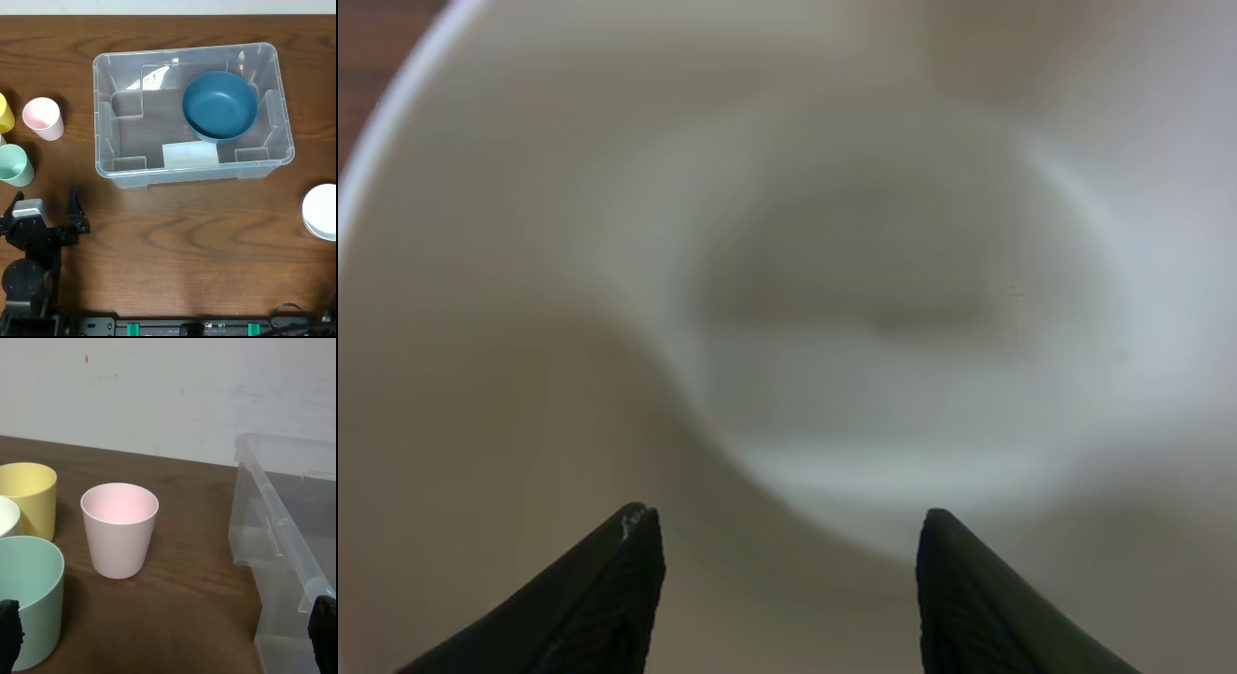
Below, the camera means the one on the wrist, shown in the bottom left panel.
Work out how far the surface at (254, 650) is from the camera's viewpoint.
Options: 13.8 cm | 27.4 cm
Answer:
27.4 cm
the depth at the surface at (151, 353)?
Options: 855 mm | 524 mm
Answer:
524 mm
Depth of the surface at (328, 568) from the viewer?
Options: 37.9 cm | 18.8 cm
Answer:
37.9 cm
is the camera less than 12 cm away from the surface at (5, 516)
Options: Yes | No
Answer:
No
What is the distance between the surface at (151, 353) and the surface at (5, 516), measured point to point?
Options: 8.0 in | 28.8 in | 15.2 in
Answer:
15.2 in
